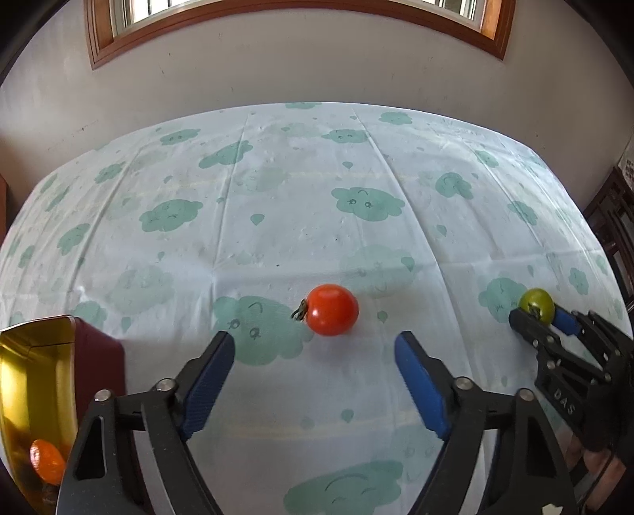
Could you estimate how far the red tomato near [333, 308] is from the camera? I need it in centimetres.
The red tomato near [333, 308] lies at roughly 13.1 centimetres from the camera.
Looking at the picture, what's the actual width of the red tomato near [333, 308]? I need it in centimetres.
The real-world width of the red tomato near [333, 308] is close to 2.9 centimetres.
